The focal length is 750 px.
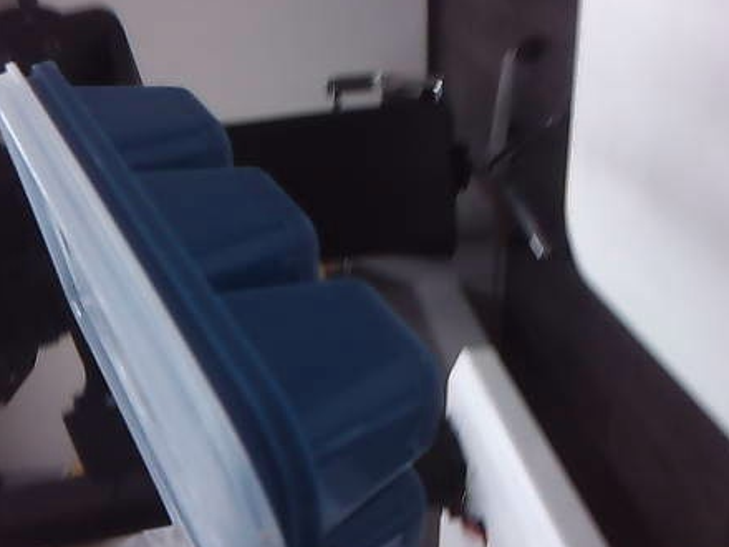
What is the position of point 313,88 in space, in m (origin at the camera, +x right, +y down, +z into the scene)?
(-0.238, -0.870, 3.538)

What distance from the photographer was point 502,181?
2.461m

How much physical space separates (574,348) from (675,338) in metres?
1.938

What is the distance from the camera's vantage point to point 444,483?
0.532m

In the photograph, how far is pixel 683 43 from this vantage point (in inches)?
14.65

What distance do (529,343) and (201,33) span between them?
1.974 m

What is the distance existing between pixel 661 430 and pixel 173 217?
1890 millimetres

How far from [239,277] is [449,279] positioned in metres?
2.873

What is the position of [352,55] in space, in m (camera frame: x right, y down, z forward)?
(-0.058, -1.016, 3.512)

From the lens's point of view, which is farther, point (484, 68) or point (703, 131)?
point (484, 68)

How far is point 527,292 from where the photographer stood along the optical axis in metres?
2.633

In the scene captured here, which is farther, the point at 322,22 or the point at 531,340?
the point at 322,22

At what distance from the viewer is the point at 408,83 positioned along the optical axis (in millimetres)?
2489

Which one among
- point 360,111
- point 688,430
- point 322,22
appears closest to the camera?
point 688,430

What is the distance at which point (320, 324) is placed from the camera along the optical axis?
0.113 metres

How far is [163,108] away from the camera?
0.142 metres

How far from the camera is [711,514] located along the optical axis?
1647 millimetres

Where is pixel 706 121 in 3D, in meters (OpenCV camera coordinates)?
(0.161, -0.072, 0.360)

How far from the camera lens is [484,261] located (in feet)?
9.456

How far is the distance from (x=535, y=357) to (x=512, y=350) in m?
0.239

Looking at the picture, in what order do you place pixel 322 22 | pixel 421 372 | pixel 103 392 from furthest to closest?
pixel 322 22 > pixel 103 392 > pixel 421 372

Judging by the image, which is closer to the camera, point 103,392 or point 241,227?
point 241,227

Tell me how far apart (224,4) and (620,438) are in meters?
2.445
